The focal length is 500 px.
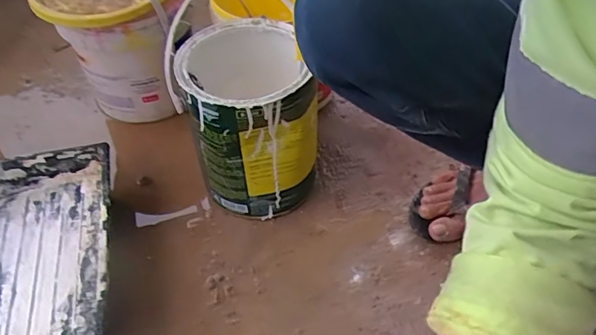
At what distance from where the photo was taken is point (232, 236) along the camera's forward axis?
25.61 inches

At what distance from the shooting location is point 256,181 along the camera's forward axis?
0.61 m

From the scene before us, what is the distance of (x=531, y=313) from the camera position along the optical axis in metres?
0.27

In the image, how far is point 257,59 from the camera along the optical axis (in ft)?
2.09

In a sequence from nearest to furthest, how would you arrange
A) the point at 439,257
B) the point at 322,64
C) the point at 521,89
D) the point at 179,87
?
the point at 521,89, the point at 322,64, the point at 179,87, the point at 439,257

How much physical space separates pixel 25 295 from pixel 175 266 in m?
0.17

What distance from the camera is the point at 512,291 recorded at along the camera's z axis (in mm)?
278

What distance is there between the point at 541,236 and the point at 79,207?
1.804 feet

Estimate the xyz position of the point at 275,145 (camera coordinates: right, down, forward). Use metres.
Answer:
(-0.026, -0.025, 0.575)

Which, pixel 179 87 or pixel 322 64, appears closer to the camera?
pixel 322 64

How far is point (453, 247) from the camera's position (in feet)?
2.04

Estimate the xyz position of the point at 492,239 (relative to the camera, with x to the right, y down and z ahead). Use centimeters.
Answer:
(11.8, 4.4, 30.0)

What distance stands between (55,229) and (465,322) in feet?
1.72

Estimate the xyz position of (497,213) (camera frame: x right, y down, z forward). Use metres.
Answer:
(0.121, 0.028, 0.300)

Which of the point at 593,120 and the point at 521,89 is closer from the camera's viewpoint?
the point at 593,120

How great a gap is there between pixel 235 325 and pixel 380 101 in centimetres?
33.9

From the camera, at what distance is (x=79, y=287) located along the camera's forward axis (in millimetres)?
562

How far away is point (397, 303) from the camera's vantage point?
580 millimetres

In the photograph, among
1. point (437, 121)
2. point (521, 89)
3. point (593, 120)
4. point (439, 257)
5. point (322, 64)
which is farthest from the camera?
point (439, 257)

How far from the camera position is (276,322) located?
0.57m

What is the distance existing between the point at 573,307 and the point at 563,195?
6.4cm

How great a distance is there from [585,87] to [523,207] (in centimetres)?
8.7

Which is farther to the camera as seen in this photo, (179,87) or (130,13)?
(130,13)
